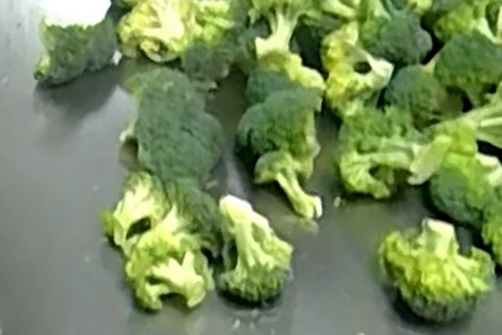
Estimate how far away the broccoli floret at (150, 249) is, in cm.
53.9
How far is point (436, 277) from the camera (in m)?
0.49
